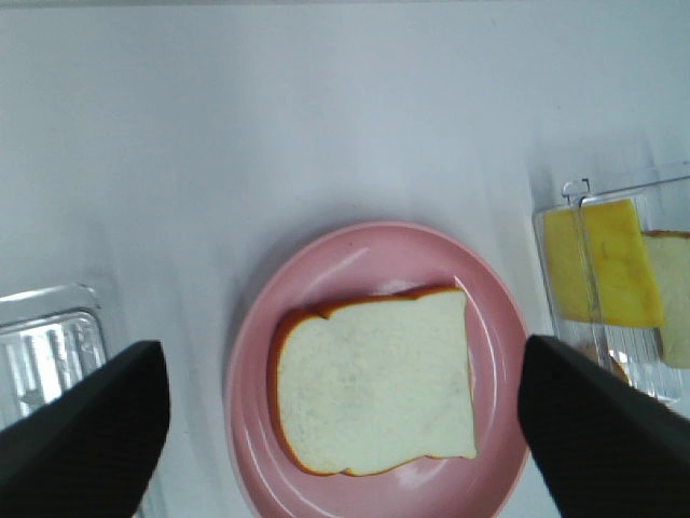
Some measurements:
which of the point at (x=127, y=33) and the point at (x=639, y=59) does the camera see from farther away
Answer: The point at (x=639, y=59)
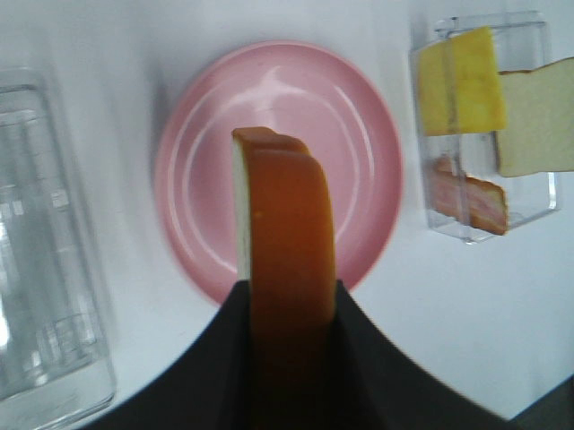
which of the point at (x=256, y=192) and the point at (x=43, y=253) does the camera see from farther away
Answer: The point at (x=43, y=253)
